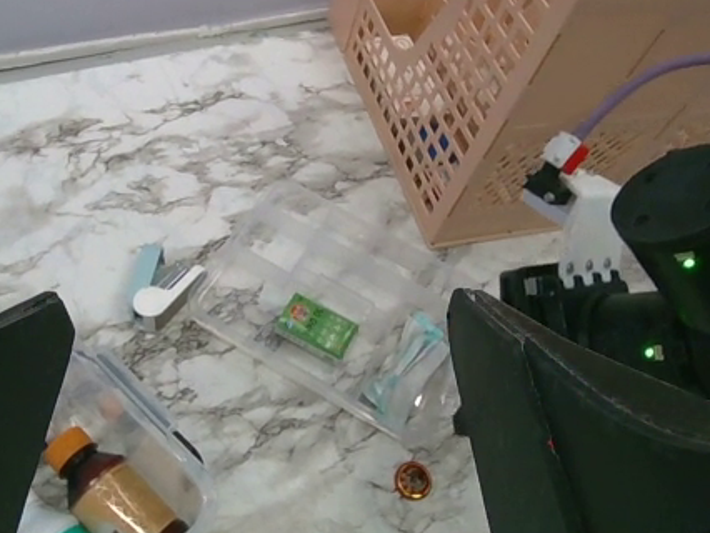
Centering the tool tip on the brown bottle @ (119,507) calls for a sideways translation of 0.093 meters left.
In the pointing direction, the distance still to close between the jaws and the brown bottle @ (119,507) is 0.037 meters.
